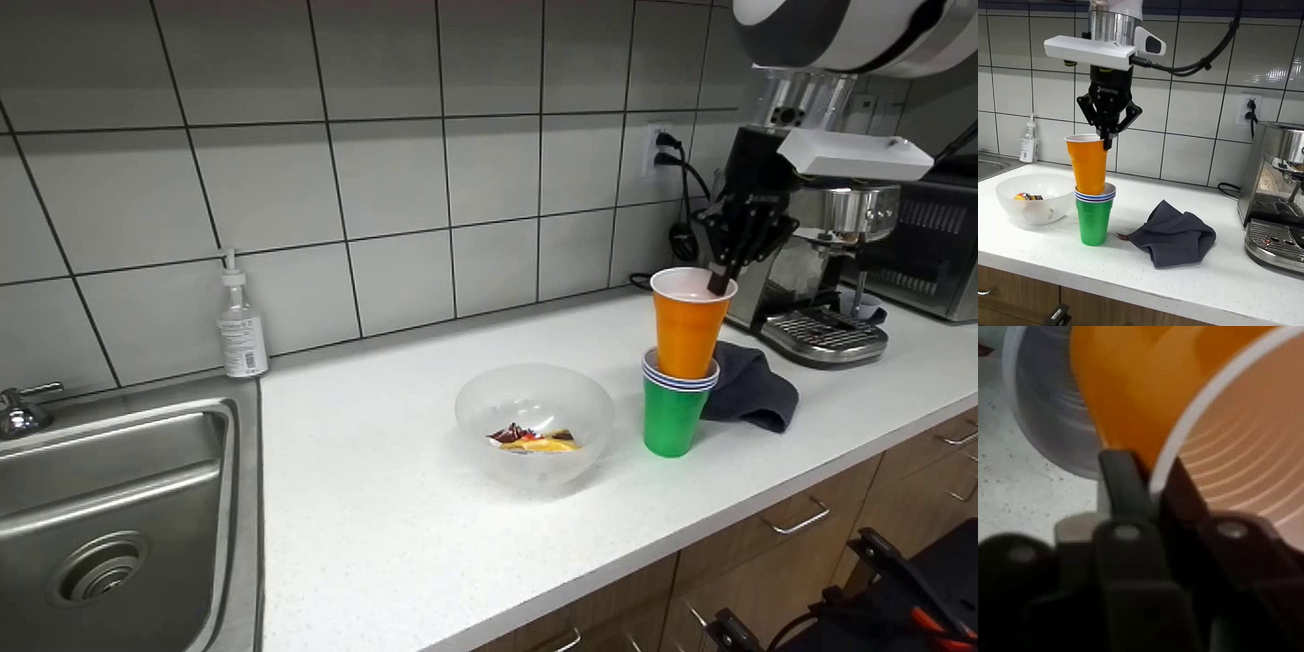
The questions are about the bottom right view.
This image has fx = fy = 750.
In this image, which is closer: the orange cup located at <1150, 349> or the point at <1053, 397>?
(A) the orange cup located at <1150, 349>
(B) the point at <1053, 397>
A

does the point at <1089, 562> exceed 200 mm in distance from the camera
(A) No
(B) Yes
A

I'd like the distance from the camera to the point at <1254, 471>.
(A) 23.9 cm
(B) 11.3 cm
A

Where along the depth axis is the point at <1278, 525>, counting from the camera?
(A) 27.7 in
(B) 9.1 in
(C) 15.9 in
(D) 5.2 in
B

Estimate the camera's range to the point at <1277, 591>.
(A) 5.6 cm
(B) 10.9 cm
B

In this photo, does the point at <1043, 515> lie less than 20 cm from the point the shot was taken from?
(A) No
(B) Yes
A

